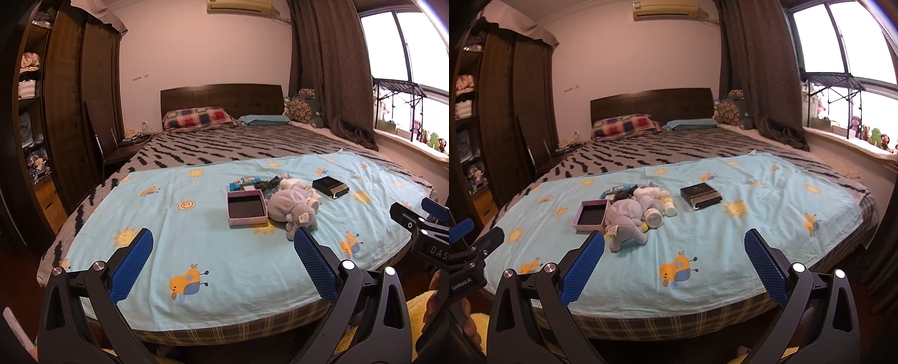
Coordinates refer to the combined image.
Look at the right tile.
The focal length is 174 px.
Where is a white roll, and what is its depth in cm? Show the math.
Location: (653, 218)
Edges: (647, 209), (659, 226)
Span in the image = √((659 − 647)² + (226 − 209)²) = 21 px
True span ≈ 4.0 cm
Depth = focal length × true span ÷ span in the image = 174 × 4.0 ÷ 21 = 33.1 cm
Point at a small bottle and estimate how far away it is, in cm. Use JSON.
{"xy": [669, 206], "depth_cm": 36.8}
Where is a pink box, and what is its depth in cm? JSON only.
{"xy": [591, 215], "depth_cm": 35.5}
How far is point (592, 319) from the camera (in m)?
0.19
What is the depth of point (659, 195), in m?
0.40
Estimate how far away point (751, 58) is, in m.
1.13
